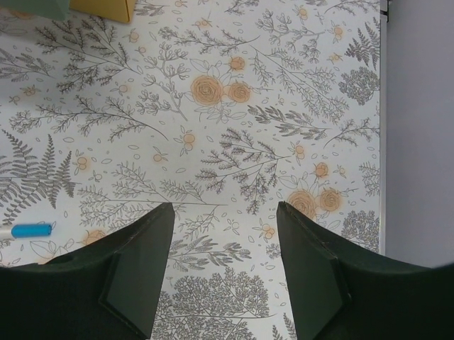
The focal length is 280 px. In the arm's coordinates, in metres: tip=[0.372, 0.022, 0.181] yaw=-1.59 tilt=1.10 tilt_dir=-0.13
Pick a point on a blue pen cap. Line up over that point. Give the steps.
Blue pen cap: pixel (21, 230)
Spot straight below the gripper: (194, 221)
Gap right in the image ~ -0.166 m
Gap up in the image ~ -0.012 m
Image right, in the arm's axes = (cos(yaw), sin(yaw)) = (cos(-1.59), sin(-1.59)) = (-0.019, -1.000)
Image up, in the arm's axes = (-sin(yaw), cos(yaw)) = (1.000, -0.019)
Move = gap right * image right + gap up * image up = -0.166 * (-0.019, -1.000) + (-0.012) * (1.000, -0.019) = (-0.009, 0.166) m
Goal = tip + move = (0.372, 0.022) + (-0.009, 0.166) = (0.363, 0.188) m
Length of the move = sqrt((-0.009)**2 + 0.166**2) = 0.166 m
Lined up before moving (within 0.02 m)? 0.166 >= 0.02, so no
